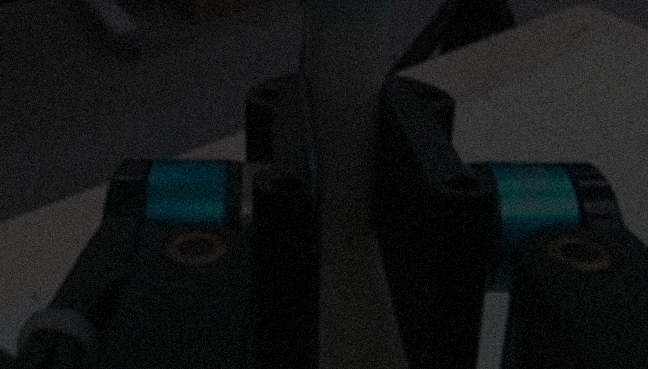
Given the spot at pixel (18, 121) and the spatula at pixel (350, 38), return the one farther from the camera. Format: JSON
{"estimate": "spot at pixel (18, 121)"}
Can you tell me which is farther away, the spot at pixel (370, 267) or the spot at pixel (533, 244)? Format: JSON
{"estimate": "spot at pixel (370, 267)"}
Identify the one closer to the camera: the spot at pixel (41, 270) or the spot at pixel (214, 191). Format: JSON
{"estimate": "spot at pixel (214, 191)"}
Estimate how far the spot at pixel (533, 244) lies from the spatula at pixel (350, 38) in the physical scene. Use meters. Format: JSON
{"estimate_m": 0.037}
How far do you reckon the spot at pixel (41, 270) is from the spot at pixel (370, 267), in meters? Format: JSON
{"estimate_m": 0.364}
